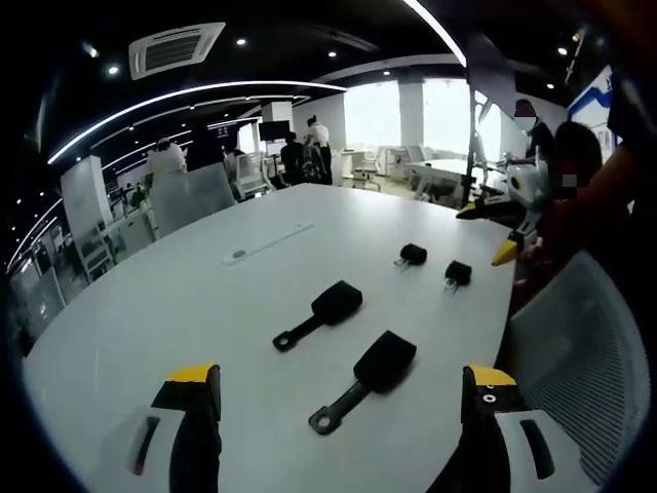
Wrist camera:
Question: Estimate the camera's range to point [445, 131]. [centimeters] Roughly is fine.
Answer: 357 centimeters

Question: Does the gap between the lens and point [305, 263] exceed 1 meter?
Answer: no

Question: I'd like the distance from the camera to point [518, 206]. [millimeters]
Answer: 280 millimeters

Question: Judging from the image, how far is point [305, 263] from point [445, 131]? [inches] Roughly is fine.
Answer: 187 inches

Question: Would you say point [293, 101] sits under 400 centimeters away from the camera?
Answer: no

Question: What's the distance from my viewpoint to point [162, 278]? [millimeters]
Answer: 470 millimeters

